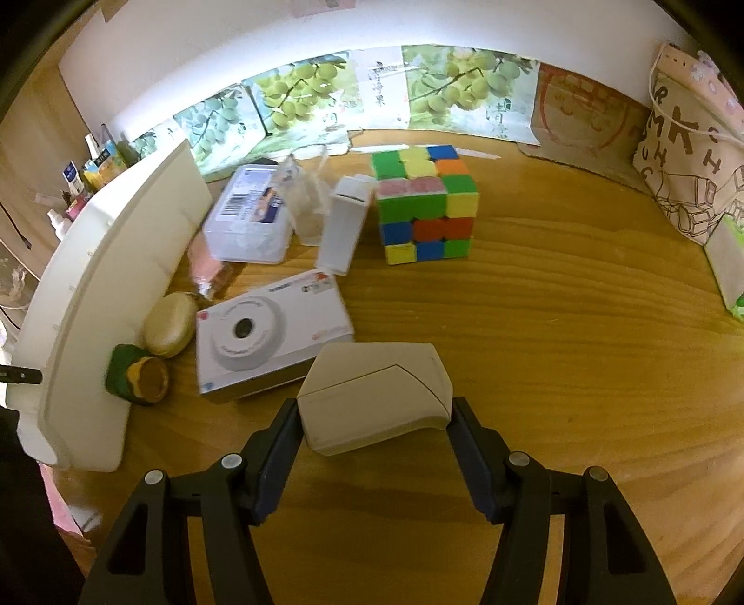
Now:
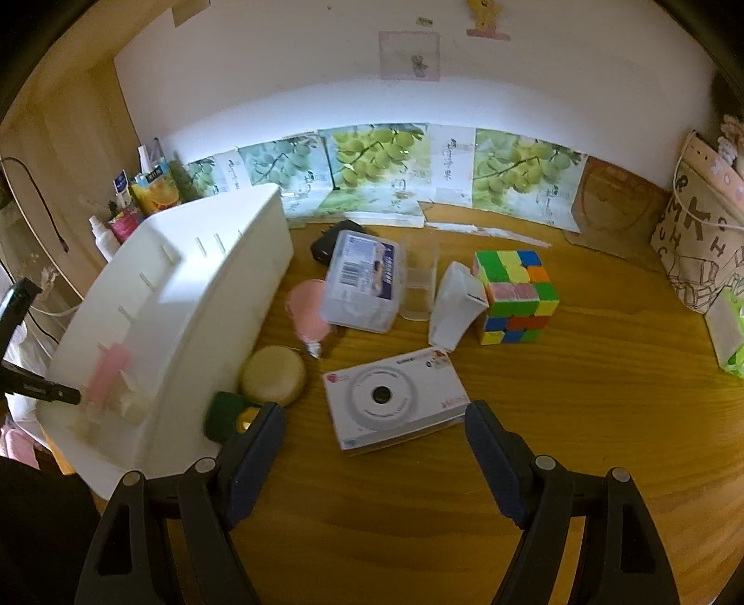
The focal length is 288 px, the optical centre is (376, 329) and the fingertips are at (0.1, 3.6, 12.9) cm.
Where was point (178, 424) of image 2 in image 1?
[82, 383]
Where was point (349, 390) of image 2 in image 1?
[214, 327]
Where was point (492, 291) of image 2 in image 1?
[378, 189]
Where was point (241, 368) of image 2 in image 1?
[144, 321]
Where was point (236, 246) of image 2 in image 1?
[132, 201]
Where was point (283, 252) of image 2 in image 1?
[195, 200]
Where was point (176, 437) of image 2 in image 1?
[83, 396]
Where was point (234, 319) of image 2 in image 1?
[133, 272]
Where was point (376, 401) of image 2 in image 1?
[237, 337]
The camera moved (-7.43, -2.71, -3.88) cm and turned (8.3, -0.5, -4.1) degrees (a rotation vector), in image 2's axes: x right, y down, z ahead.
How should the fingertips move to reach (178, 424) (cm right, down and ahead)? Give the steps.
Same point in image 1: (82, 383)
Lens distortion: too large to triangulate
Depth ≈ 14.4 cm
Right of the camera ≈ -12.6 cm
Down from the camera ≈ 6.1 cm
From the fingertips = (right, down, depth) − fingertips = (-12.6, 6.1, 14.4) − (0.1, 3.6, 12.9) = (-12.7, 2.5, 1.5) cm
Between the fingers? no
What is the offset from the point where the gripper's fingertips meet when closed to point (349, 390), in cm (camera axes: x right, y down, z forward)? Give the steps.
Same point in image 1: (214, 327)
Lens distortion: too large to triangulate
Depth ≈ 18.6 cm
Right of the camera = (x − centre x) × depth / focal length = (349 − 376) × 18.6 / 288 = -1.7 cm
Down from the camera = (y − centre y) × depth / focal length = (390 − 329) × 18.6 / 288 = 3.9 cm
From the fingertips = (right, down, depth) − fingertips = (-1.7, 3.9, 18.6) − (0.1, 3.6, 12.9) = (-1.8, 0.3, 5.7) cm
Between the fingers? no
